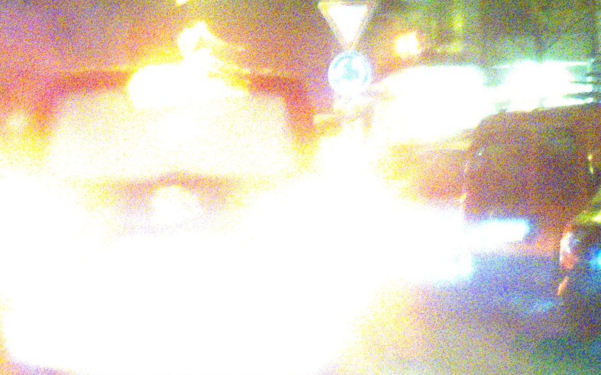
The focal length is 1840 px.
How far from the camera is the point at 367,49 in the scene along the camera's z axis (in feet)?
87.3

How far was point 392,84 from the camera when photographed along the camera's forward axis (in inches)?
1048

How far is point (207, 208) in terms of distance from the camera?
9851mm

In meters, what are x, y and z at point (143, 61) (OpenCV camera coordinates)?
(-0.84, -0.67, 9.79)

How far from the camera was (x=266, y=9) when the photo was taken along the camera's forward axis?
26.5 metres

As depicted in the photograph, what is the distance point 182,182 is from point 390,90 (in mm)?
16920

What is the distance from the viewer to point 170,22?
9.77 metres

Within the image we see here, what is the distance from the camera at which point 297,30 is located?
87.2 feet

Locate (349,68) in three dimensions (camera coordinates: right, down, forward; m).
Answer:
(0.71, -1.71, 26.54)

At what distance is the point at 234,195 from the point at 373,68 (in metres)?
16.9

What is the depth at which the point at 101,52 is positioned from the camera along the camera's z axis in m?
9.89

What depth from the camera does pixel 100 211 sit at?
9.81 m

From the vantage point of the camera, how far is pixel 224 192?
387 inches

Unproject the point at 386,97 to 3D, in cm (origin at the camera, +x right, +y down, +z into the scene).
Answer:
(124, -130, 2664)
